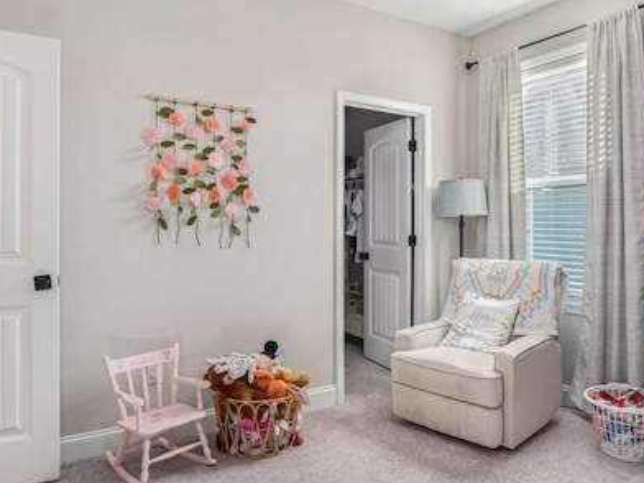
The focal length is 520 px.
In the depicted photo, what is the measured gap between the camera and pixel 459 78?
4036mm

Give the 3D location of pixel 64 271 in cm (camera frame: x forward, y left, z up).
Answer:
(275, 126, -15)

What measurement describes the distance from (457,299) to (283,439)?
4.71 feet

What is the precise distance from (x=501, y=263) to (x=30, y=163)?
2.69m

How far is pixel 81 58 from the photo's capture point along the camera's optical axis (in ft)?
8.99

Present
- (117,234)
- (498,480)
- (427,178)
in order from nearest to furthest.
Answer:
(498,480), (117,234), (427,178)

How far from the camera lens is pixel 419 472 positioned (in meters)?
2.54

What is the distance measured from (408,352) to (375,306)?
1.49 meters

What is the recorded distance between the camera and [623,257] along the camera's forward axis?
9.43ft

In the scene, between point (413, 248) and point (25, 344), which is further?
point (413, 248)

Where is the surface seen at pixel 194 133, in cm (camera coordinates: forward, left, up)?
(298, 70, 61)

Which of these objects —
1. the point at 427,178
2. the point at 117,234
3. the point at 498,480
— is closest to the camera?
the point at 498,480

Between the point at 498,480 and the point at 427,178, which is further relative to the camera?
the point at 427,178

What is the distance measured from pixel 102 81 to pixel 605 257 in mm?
2976

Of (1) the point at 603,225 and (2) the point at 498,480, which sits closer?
(2) the point at 498,480

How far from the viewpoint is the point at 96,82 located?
2.78 m

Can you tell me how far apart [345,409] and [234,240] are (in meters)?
1.31

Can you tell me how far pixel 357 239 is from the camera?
16.5ft

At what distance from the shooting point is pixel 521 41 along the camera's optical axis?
3.57 metres

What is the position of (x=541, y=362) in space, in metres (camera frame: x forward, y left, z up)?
(2.82, -1.22, -0.67)

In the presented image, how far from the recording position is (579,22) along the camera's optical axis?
10.4ft

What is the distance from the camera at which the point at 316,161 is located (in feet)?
11.2

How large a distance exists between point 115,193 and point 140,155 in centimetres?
24
